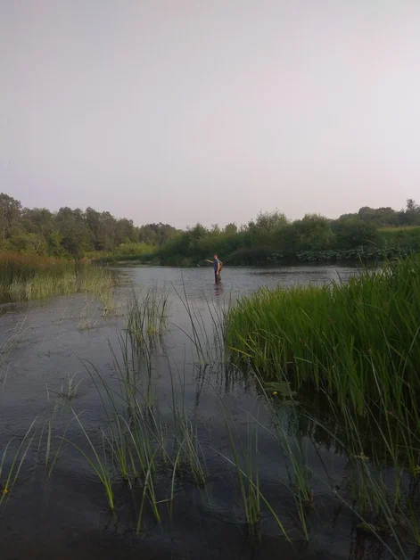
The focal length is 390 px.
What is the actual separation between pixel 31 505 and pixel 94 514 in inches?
21.0

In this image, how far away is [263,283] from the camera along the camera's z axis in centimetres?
2377

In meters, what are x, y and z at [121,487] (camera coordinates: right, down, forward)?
(-0.70, 1.65, 3.12)

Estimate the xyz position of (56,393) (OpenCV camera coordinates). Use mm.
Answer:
(-2079, 1541, 5324)

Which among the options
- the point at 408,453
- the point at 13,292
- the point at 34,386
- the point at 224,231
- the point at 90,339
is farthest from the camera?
the point at 224,231

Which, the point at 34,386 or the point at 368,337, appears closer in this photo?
the point at 368,337

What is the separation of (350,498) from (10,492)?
2607mm

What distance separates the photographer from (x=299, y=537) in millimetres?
2502

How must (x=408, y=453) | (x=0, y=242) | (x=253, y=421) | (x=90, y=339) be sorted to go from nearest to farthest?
(x=408, y=453)
(x=253, y=421)
(x=90, y=339)
(x=0, y=242)

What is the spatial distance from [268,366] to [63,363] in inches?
146

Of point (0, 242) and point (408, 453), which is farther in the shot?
point (0, 242)

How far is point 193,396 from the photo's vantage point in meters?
5.17

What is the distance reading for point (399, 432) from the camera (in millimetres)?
3645

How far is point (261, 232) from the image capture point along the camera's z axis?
6272 cm

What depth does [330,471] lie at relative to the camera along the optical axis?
10.4 ft

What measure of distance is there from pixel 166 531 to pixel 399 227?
51.5m

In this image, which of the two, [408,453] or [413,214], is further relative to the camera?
[413,214]

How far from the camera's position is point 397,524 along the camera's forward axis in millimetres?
2430

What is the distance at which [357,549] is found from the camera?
7.70 feet

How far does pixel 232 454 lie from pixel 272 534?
1.05 m

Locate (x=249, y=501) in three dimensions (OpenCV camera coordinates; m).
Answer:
(0.27, 1.53, 2.72)

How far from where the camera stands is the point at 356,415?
364cm

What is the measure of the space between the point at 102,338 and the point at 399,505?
24.2 feet
